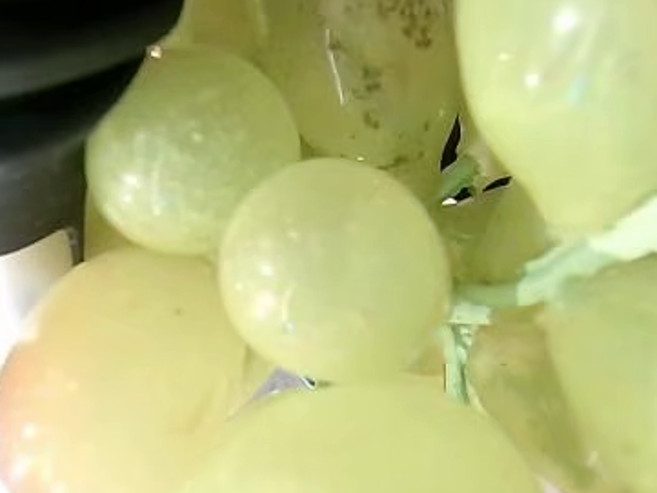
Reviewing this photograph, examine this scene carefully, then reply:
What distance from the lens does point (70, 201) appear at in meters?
0.07

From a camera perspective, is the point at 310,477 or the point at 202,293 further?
the point at 202,293

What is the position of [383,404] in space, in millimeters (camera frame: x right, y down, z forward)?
(5, 15, 53)

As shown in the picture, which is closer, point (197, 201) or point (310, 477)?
point (310, 477)

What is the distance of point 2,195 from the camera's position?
6.4cm

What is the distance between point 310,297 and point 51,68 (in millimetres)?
35

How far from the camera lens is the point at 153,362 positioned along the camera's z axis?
63mm

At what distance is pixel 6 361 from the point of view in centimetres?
6.8

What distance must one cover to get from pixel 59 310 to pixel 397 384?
40 millimetres

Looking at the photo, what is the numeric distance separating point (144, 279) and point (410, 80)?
4.6 cm

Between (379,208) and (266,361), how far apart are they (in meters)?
0.02

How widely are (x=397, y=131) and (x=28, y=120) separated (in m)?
0.05

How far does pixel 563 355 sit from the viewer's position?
60mm

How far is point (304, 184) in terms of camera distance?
70mm

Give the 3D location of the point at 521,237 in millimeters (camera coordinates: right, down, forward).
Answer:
(24, -1, 70)

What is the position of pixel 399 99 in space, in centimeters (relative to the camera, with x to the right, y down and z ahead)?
(1.0, -2.1, 8.3)

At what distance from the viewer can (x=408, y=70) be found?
0.272 ft

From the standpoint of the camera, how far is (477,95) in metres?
0.07

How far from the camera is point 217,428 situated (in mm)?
63

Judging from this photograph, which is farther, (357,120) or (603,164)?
(357,120)
